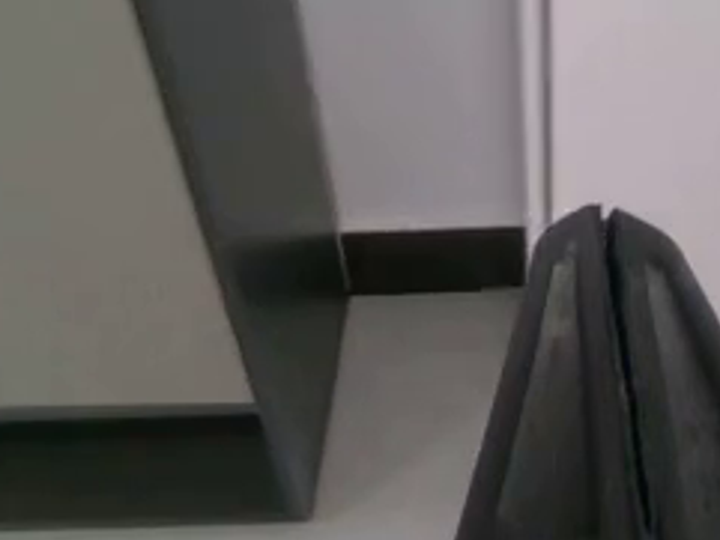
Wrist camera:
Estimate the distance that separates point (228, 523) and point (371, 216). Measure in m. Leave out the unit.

0.211

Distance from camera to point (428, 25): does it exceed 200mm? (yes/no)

Yes.

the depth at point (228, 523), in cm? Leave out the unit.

55.5

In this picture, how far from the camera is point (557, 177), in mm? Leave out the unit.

379

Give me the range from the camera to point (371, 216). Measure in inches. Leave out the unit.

25.3

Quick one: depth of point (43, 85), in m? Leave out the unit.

0.378

